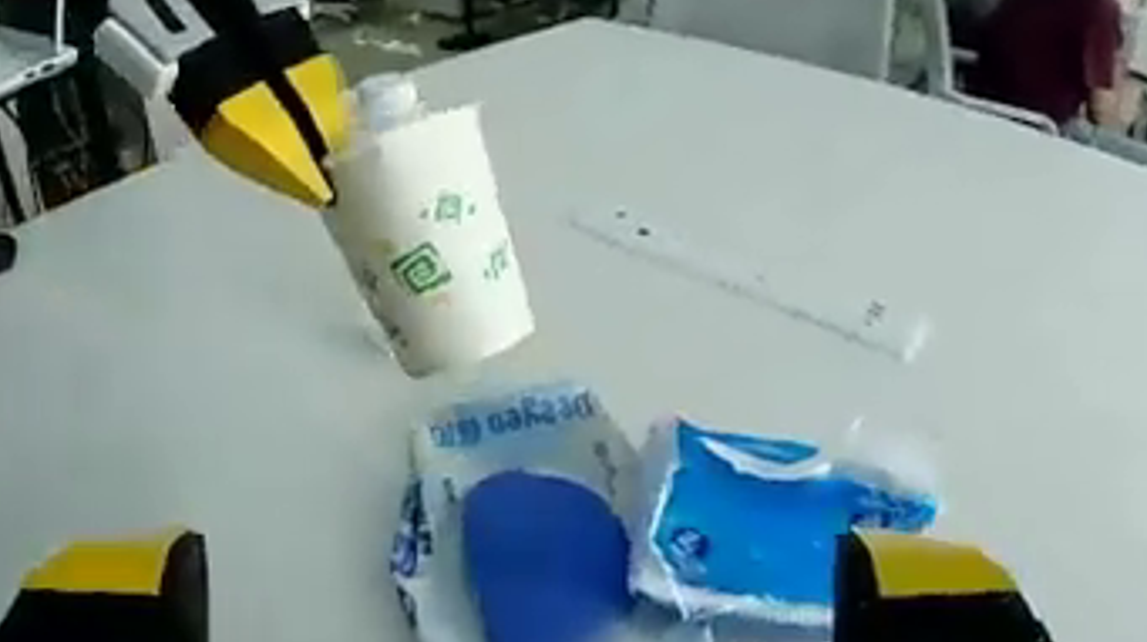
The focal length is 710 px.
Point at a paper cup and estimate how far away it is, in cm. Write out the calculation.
Location: (418, 226)
Edges: (390, 130), (456, 367)
Span in pixels = √((456 − 390)² + (367 − 130)²) = 246 px
Actual span ≈ 8.6 cm
Distance from the camera = focal length × actual span / span in pixels = 710 × 8.6 / 246 = 24.8 cm
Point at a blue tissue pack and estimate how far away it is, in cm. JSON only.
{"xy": [748, 515], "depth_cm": 28.2}
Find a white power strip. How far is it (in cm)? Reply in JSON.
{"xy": [835, 304], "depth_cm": 49.7}
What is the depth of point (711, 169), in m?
0.705
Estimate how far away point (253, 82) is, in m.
0.222
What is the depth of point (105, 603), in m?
0.070
